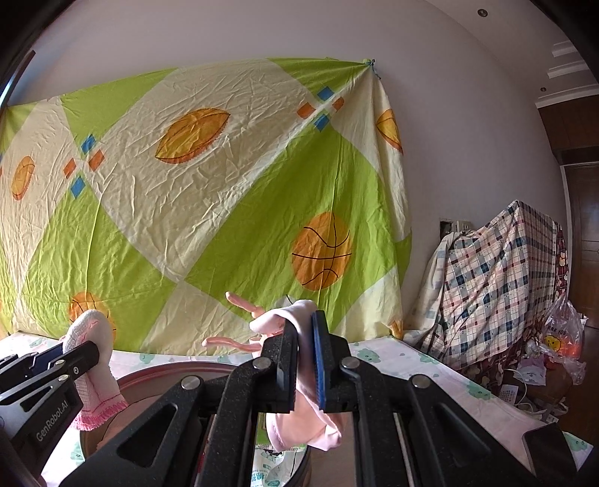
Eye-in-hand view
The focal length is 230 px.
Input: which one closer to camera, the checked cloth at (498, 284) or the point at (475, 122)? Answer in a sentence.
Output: The checked cloth at (498, 284) is closer to the camera.
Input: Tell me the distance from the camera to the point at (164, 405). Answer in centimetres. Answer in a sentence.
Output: The depth is 5.1 centimeters.
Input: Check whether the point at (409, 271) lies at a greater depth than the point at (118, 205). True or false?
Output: True.
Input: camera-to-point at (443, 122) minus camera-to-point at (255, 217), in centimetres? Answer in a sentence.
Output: The gap is 13.5 centimeters.
